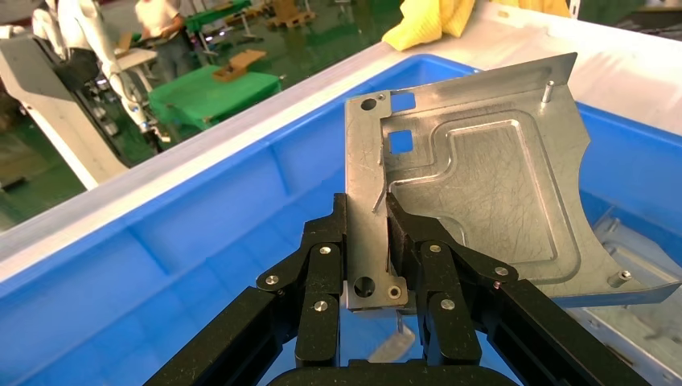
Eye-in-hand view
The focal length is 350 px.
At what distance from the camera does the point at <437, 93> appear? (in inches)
7.9

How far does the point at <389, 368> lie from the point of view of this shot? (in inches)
2.8

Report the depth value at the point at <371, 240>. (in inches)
6.2

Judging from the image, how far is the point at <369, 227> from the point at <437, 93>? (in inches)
3.7

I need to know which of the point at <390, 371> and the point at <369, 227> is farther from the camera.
point at <369, 227>

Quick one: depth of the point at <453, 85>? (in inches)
7.9

